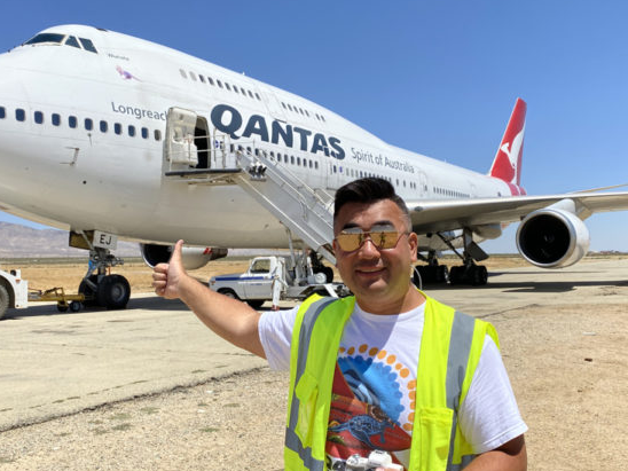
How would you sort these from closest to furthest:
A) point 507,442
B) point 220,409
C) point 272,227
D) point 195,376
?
point 507,442 < point 220,409 < point 195,376 < point 272,227

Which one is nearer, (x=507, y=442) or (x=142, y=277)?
(x=507, y=442)

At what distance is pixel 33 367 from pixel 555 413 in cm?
522

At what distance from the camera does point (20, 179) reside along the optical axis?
1021 cm

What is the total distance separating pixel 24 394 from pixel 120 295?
8.23 meters

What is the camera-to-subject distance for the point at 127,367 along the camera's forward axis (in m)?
6.45

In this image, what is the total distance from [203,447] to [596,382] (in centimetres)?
371

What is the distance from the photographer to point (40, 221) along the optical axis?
453 inches

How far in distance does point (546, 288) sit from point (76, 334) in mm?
13885

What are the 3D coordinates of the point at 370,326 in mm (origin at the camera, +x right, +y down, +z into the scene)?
(141, 225, 1487)

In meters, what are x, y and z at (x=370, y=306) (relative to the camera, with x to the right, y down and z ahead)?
(0.14, 0.18, 1.49)

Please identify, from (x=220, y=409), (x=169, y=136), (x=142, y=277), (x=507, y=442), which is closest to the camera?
(x=507, y=442)

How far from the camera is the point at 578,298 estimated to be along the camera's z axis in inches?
546

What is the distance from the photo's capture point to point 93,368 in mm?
6394

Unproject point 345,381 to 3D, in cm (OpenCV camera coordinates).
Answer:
(8, 35, 143)

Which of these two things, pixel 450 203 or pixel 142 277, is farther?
pixel 142 277

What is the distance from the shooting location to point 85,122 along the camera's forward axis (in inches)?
421

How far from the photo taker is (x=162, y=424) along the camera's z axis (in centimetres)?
438

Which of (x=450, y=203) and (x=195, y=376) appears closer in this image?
(x=195, y=376)

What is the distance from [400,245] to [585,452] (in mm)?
3038

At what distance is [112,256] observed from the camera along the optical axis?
12775 millimetres

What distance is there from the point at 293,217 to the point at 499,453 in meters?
10.5

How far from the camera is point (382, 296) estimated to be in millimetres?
1436
